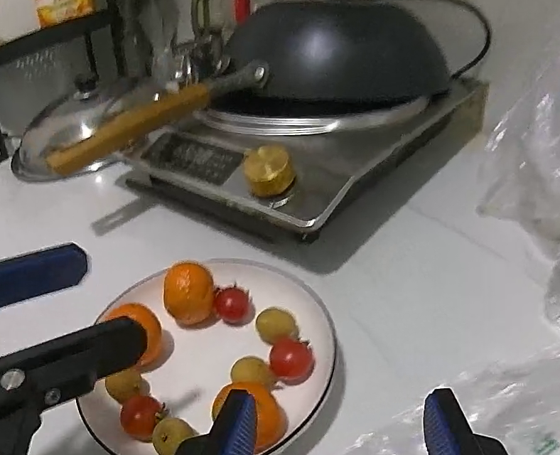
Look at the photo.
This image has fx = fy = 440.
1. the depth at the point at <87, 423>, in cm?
Approximately 22.5 cm.
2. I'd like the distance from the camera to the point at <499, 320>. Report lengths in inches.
Approximately 12.0 in.
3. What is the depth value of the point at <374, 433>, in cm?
Approximately 23.6 cm.
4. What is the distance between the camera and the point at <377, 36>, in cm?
Approximately 44.6 cm.
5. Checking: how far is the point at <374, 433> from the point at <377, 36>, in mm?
Approximately 399 mm.
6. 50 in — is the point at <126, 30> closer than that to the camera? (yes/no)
Yes.
